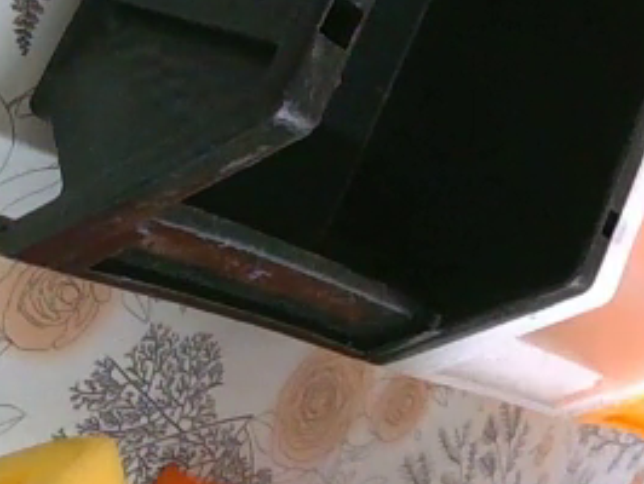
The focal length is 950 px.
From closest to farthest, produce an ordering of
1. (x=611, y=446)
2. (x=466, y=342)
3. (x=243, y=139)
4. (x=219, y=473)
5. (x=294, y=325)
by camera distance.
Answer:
(x=243, y=139) < (x=294, y=325) < (x=466, y=342) < (x=219, y=473) < (x=611, y=446)

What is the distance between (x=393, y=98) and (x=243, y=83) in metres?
0.12

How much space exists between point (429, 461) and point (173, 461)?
0.405 ft

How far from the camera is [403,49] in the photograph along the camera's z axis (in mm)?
267

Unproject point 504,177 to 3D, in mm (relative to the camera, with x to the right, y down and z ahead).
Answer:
(48, -17, 242)

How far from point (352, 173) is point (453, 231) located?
37 millimetres

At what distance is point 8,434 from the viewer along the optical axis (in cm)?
22.1

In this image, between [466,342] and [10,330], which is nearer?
[10,330]

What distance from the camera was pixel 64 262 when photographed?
173 mm

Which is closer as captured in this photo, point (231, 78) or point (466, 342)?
point (231, 78)

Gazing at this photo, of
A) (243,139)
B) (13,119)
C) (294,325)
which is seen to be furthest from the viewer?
(294,325)

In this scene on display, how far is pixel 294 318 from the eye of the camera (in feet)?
0.73

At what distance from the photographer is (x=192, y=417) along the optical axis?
0.853ft

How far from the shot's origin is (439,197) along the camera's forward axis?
0.25m

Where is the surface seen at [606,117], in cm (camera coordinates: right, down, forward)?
(7.1, -3.1, 22.9)

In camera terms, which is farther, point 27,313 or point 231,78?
point 27,313

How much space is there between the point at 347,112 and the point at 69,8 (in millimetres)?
88

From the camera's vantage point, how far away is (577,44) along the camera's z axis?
23.9cm

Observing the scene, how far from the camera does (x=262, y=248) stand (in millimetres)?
194

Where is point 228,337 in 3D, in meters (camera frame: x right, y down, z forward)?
(-0.024, 0.025, 0.260)

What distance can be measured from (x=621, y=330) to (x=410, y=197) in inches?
5.17

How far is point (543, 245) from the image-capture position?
0.755 feet

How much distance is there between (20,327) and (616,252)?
0.14 metres
